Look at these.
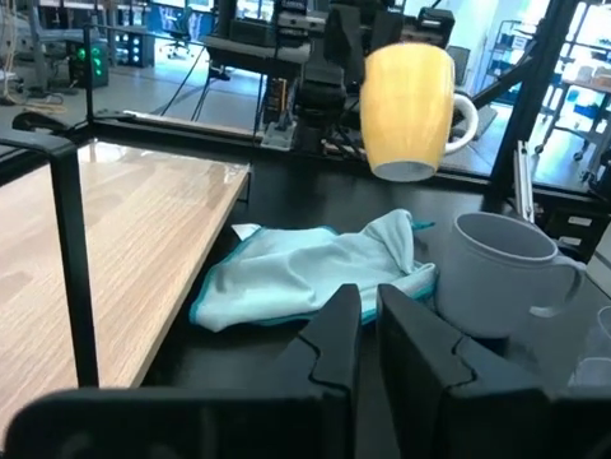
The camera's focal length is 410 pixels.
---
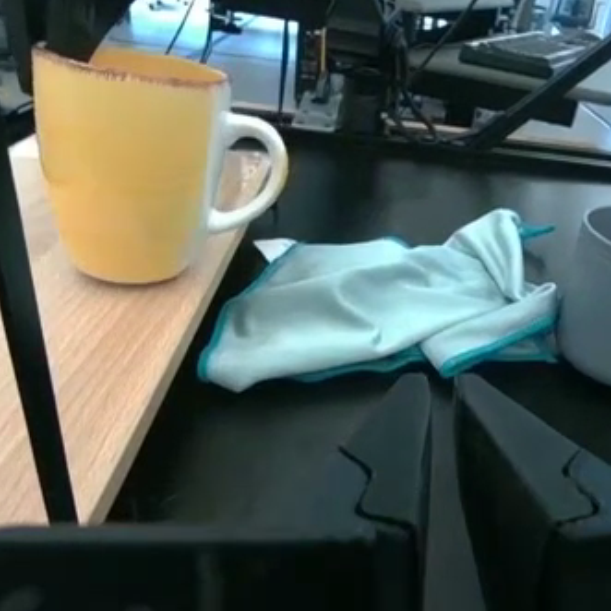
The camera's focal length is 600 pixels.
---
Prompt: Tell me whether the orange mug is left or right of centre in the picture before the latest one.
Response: right

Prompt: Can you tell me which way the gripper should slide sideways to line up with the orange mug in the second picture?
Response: left

